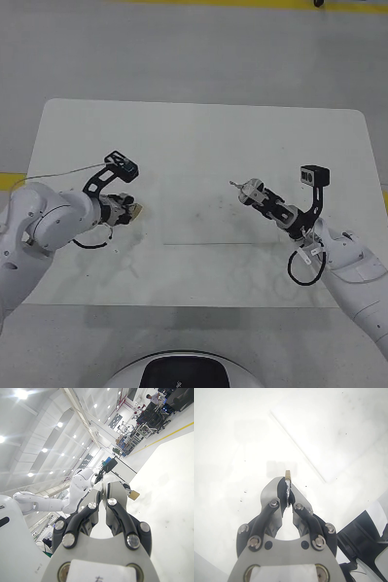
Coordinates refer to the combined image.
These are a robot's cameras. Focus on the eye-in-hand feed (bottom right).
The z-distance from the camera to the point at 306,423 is 18.2 cm.
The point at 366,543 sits 59.3 cm from the camera.
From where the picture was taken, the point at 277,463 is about 19.4 cm away.
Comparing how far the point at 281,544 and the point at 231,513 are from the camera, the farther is the point at 231,513.
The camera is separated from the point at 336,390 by 17.4 cm.
